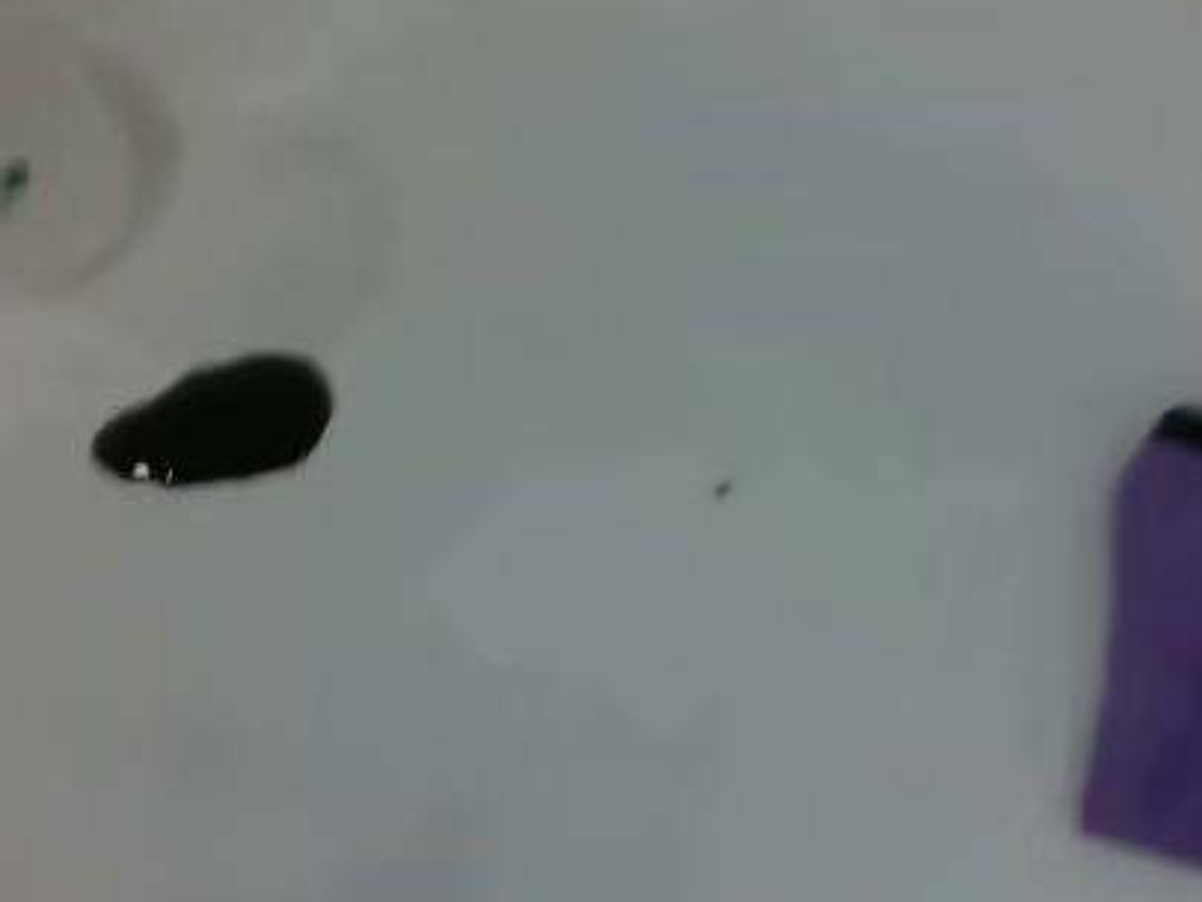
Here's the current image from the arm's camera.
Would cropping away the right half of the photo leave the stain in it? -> Yes
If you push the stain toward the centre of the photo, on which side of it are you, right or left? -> Left
